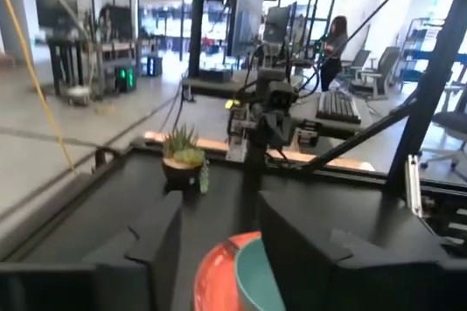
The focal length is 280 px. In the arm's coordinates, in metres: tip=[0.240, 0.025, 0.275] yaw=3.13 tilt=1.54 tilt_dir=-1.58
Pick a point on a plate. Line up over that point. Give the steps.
Plate: pixel (216, 297)
Where the gripper would land: below the image
Offset right in the image: about 0.030 m
Offset up in the image: about 0.192 m
Image right, in the arm's axes = (cos(yaw), sin(yaw)) = (cos(3.13), sin(3.13)) = (-1.000, 0.012)
Image up, in the arm's axes = (-sin(yaw), cos(yaw)) = (-0.012, -1.000)
Move = offset right * image right + offset up * image up = 0.030 * (-1.000, 0.012) + 0.192 * (-0.012, -1.000) = (-0.032, -0.192) m
New position = tip + move = (0.240, 0.025) + (-0.032, -0.192) = (0.208, -0.167) m
Distance to move = sqrt((-0.032)^2 + (-0.192)^2) = 0.195 m
Lined up already (within 0.02 m)? 0.195 >= 0.02, so no
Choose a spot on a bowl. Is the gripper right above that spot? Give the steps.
Bowl: pixel (257, 287)
Where the gripper would land: below the image
Offset right in the image: about 0.087 m
Offset up in the image: about 0.200 m
Image right, in the arm's axes = (cos(yaw), sin(yaw)) = (cos(3.13), sin(3.13)) = (-1.000, 0.012)
Image up, in the arm's axes = (-sin(yaw), cos(yaw)) = (-0.012, -1.000)
Move = offset right * image right + offset up * image up = 0.087 * (-1.000, 0.012) + 0.200 * (-0.012, -1.000) = (-0.089, -0.199) m
New position = tip + move = (0.240, 0.025) + (-0.089, -0.199) = (0.151, -0.174) m
Distance to move = sqrt((-0.089)^2 + (-0.199)^2) = 0.218 m
Lined up (within 0.02 m)? 0.218 >= 0.02, so no
